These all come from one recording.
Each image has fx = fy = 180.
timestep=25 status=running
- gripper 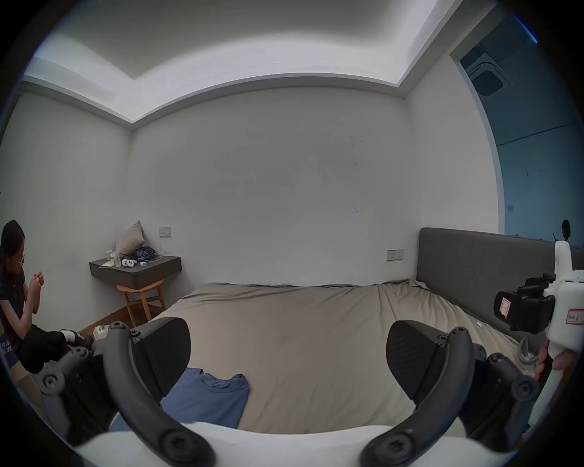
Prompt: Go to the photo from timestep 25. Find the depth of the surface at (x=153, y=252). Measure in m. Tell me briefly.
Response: The camera is 1.5 m from the surface at (x=153, y=252).

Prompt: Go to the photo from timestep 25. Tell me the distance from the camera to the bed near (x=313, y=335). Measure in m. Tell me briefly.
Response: I'd estimate 0.8 m.

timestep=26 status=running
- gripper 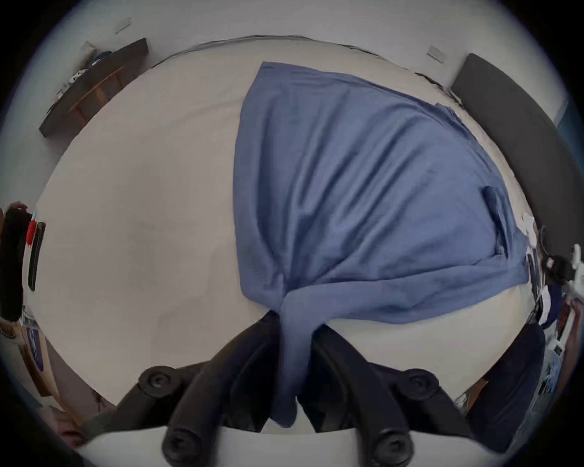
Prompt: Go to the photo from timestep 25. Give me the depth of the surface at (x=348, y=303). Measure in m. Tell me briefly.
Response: About 1.1 m.

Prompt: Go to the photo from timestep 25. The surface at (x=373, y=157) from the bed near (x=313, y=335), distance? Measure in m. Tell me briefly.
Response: Roughly 1.4 m in a straight line.

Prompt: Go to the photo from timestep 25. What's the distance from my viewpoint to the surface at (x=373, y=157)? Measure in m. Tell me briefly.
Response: About 1.3 m from the camera.

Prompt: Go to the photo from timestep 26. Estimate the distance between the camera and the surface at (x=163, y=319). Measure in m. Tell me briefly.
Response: Roughly 0.1 m.

